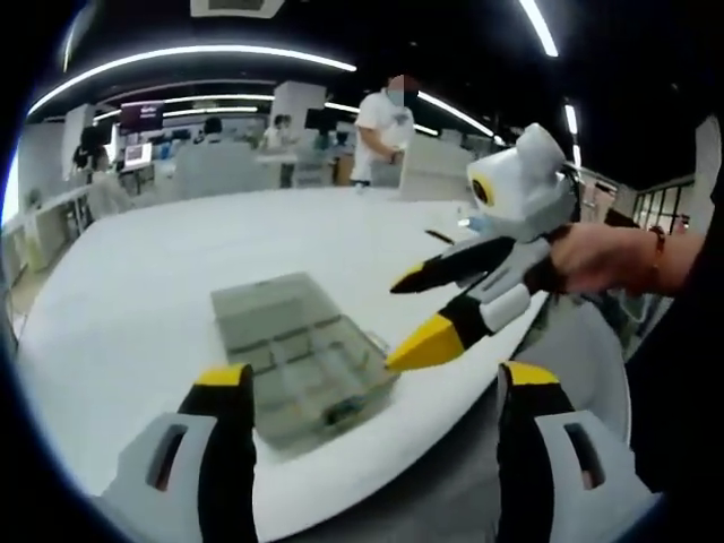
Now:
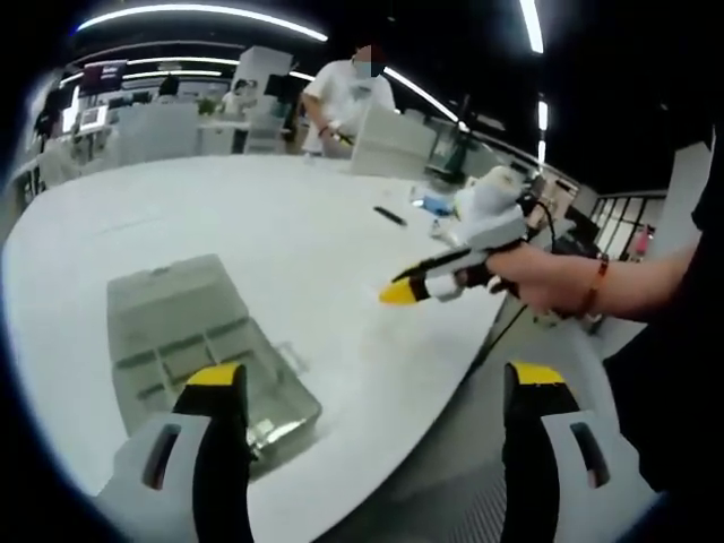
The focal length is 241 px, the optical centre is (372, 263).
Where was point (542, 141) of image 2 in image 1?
[576, 146]
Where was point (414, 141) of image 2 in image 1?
[455, 165]
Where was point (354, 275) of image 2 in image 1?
hidden
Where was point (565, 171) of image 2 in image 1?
[602, 172]
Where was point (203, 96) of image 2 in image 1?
[241, 132]
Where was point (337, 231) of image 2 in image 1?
[397, 252]
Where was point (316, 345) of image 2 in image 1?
[391, 337]
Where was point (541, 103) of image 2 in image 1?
[567, 107]
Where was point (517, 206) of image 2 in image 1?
moved
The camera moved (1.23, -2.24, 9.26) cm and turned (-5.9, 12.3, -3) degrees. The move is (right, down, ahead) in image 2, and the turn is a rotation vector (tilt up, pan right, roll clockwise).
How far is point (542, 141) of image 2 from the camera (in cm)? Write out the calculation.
Match in image 1: (576, 146)
Lens distortion: too large to triangulate
Depth ≈ 350.2 cm
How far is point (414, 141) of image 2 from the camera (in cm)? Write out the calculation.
Match in image 1: (455, 165)
Lens distortion: too large to triangulate
Depth ≈ 129.1 cm
